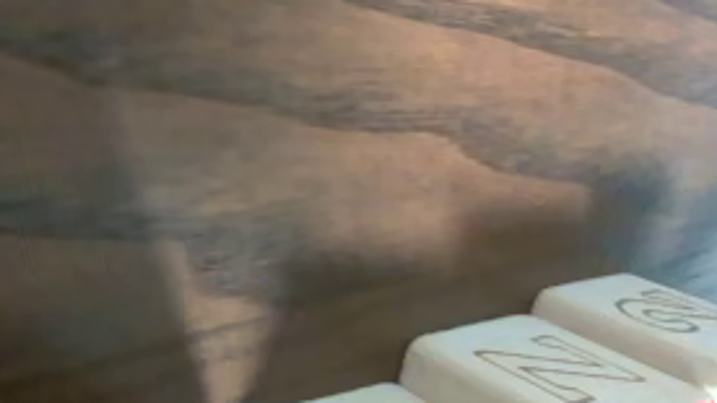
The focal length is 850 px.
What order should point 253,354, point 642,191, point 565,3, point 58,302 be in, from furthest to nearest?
point 642,191 → point 565,3 → point 253,354 → point 58,302

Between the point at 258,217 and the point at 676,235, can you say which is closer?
the point at 258,217

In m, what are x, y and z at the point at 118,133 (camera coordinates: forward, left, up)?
(0.078, 0.023, 0.006)

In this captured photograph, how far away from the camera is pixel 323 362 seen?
0.109m

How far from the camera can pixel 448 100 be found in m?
0.113

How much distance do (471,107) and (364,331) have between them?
0.107 ft

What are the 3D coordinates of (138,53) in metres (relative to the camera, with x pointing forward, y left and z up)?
(0.077, 0.020, 0.014)

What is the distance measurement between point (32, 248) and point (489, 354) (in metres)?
0.067

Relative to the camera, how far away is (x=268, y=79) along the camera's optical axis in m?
0.089

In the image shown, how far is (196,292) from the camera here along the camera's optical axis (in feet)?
0.296

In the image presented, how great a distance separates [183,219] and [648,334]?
0.248 ft

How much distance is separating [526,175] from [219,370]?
5.8 centimetres

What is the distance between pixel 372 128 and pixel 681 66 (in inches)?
2.94

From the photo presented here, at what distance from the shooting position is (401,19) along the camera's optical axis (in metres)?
0.102

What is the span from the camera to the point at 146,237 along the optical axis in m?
0.083

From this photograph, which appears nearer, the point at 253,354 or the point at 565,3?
the point at 253,354

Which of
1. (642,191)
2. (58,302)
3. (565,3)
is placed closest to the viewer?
(58,302)

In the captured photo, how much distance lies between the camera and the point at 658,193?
0.540ft

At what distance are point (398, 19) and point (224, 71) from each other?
0.084 ft

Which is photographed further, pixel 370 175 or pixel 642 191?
pixel 642 191

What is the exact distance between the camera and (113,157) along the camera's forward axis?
0.256 feet

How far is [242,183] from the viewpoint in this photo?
9.1cm

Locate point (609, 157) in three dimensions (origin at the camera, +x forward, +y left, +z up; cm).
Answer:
(14.7, -3.9, 0.7)
